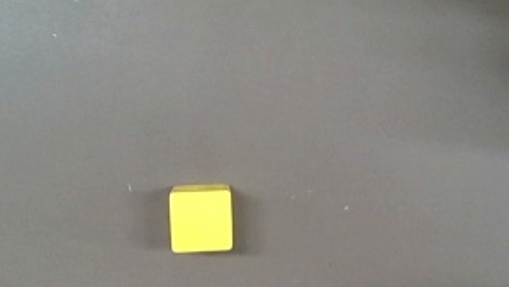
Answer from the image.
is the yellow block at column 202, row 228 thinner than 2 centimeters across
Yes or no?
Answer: no
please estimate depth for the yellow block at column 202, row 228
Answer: about 53.2 centimeters
